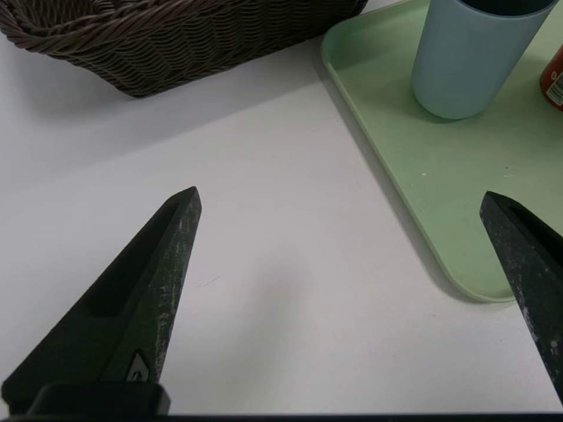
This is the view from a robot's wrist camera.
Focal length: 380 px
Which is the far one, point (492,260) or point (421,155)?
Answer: point (421,155)
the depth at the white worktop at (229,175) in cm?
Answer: ~29.8 centimeters
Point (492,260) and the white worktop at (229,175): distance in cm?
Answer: ~20.1 centimeters
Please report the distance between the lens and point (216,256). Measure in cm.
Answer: ~27.2 centimeters
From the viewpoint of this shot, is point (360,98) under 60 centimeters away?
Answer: yes
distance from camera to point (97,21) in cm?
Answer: ~23.6 centimeters
